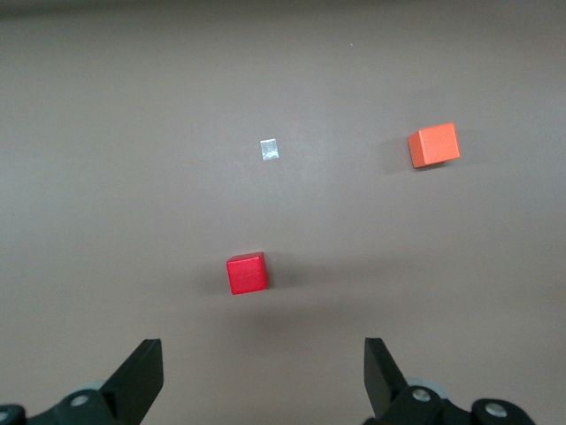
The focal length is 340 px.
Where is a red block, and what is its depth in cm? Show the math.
Pixel: (246, 269)
Edge pixels: (244, 255), (250, 292)
Size in the image = sqrt((250 - 244)^2 + (292 - 255)^2) = 37 px
True size ≈ 5.2 cm
Depth = focal length * true size / size in the image = 340 * 5.2 / 37 = 47.8 cm
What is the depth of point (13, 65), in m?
0.528
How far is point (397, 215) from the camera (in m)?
0.526
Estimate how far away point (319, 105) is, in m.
0.522
